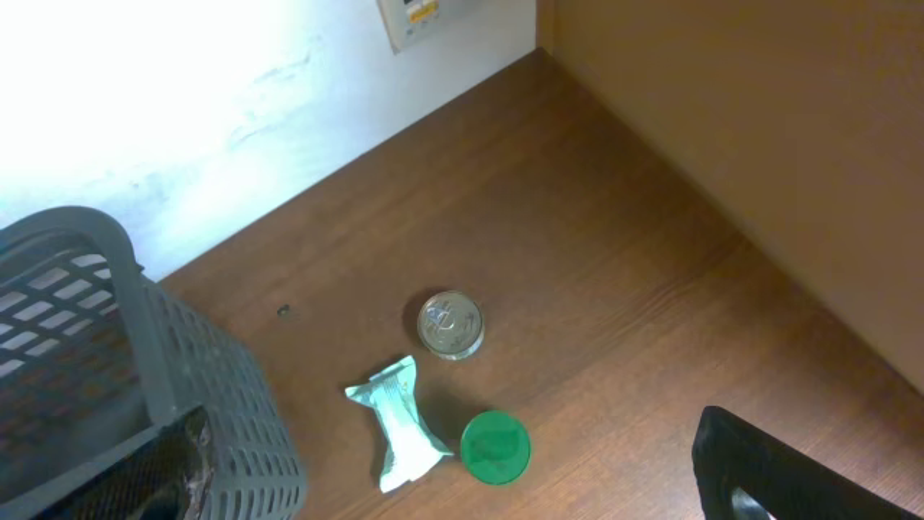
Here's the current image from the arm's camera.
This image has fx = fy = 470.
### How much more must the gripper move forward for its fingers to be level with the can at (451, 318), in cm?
39.1 cm in the pointing direction.

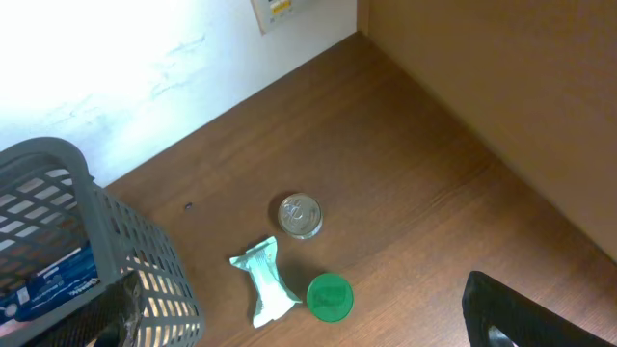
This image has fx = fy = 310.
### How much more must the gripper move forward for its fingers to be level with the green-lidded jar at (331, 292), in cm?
25.5 cm in the pointing direction.

